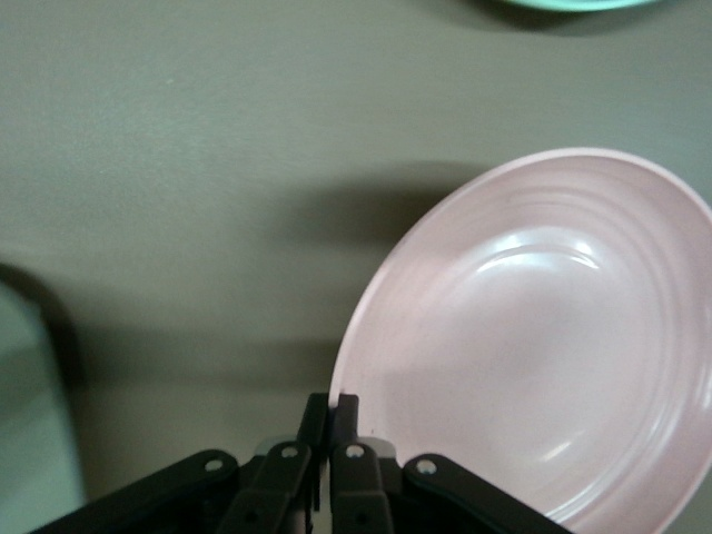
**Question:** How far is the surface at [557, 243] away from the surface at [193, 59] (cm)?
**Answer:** 19.0 cm

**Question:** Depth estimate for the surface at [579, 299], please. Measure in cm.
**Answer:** 20.9 cm

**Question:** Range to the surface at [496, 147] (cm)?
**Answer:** 21.5 cm

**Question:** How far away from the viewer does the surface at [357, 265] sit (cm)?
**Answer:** 22.4 cm

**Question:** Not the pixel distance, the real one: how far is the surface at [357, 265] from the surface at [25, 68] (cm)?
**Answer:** 17.9 cm

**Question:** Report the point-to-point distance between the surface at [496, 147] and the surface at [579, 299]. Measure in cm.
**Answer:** 8.5 cm

